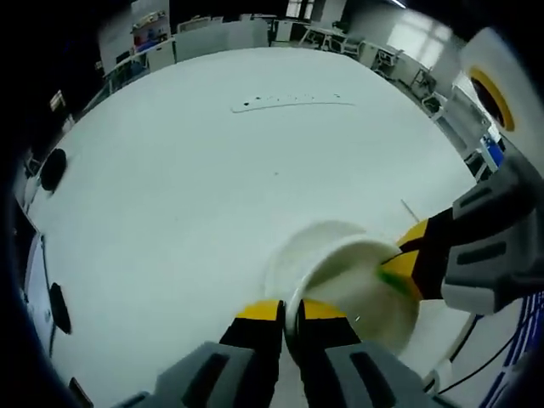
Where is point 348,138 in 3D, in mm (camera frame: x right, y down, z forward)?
(112, -144, 292)

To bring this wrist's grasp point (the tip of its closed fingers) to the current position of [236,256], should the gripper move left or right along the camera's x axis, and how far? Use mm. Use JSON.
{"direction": "left", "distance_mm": 51}

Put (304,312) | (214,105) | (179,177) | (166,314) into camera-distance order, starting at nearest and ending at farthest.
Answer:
1. (304,312)
2. (166,314)
3. (179,177)
4. (214,105)

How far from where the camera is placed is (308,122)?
0.969 feet

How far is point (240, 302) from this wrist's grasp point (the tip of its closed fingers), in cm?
7.3

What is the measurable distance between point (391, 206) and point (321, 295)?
0.201 m

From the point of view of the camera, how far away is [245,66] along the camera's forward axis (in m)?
0.402

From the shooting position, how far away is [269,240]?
20.0cm

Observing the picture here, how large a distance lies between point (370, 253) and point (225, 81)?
497mm

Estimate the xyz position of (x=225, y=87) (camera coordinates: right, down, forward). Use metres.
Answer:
(-0.147, -0.317, 0.331)

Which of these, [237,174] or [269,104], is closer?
[237,174]

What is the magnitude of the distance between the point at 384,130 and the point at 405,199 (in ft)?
0.616

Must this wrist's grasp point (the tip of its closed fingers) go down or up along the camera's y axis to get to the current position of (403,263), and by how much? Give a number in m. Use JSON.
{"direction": "up", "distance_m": 0.023}

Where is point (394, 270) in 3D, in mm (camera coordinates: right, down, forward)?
(68, 33, 95)

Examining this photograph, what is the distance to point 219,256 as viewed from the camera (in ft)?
0.606

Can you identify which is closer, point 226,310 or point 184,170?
point 226,310

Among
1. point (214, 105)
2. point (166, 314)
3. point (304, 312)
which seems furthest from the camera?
point (214, 105)

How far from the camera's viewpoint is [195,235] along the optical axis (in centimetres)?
19.0

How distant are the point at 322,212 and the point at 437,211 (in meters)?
0.252

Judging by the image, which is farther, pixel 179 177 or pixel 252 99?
pixel 252 99

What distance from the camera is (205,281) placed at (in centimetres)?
17.1

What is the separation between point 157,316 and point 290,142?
1.000 ft

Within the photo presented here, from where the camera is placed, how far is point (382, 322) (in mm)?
105

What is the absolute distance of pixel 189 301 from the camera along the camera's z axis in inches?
6.28

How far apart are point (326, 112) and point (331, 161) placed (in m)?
0.147

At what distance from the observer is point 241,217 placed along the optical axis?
20.7 cm

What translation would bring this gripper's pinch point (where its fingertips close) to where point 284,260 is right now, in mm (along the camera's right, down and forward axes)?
(0, -5, 67)
